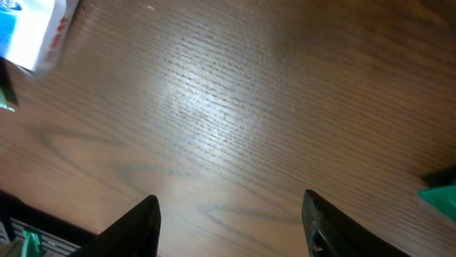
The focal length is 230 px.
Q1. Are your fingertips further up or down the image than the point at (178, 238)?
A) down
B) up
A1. B) up

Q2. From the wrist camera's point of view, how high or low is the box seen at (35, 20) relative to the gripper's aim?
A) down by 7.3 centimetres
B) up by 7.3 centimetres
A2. B) up by 7.3 centimetres

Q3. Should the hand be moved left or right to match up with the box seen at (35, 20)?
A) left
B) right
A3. A) left

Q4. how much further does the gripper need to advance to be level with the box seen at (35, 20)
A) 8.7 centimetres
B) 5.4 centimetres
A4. A) 8.7 centimetres

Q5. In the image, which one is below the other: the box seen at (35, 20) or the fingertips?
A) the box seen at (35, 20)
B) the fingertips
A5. B) the fingertips

